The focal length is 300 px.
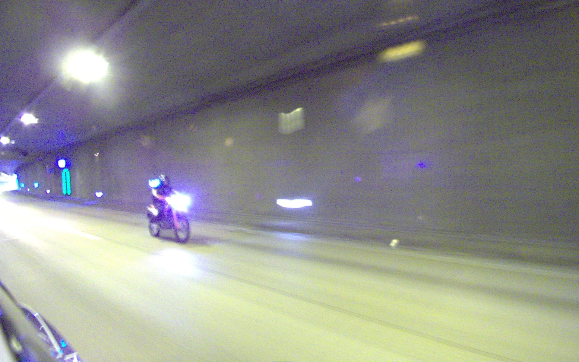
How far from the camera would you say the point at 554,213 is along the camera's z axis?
237 inches

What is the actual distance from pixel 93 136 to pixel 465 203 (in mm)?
23997

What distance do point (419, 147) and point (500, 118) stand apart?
1.75 m

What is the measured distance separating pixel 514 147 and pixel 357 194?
3840mm

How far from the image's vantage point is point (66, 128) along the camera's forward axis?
1958cm

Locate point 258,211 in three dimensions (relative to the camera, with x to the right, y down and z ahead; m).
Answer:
(-1.03, 1.19, 11.59)

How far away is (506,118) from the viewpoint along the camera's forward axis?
6.44 meters

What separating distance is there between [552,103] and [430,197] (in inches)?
117

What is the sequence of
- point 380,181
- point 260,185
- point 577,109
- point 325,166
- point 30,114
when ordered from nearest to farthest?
point 577,109
point 380,181
point 325,166
point 260,185
point 30,114

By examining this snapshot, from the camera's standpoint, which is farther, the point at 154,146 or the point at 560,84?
the point at 154,146

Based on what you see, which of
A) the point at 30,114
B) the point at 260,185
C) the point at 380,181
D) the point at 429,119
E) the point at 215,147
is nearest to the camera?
the point at 429,119

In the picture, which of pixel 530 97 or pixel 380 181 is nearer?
pixel 530 97

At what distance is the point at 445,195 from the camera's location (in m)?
7.31

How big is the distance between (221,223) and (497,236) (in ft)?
28.1

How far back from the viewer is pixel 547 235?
6100 mm

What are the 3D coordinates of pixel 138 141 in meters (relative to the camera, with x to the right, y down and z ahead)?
(-8.98, -2.29, 18.45)

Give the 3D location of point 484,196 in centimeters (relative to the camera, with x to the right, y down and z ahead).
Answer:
(451, 35, 679)

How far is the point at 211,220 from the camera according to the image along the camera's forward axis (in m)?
12.2

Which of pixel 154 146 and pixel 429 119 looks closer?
pixel 429 119

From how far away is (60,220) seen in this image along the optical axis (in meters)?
14.2

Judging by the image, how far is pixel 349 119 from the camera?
892cm

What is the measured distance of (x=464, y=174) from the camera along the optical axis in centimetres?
699

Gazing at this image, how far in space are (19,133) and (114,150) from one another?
6502mm
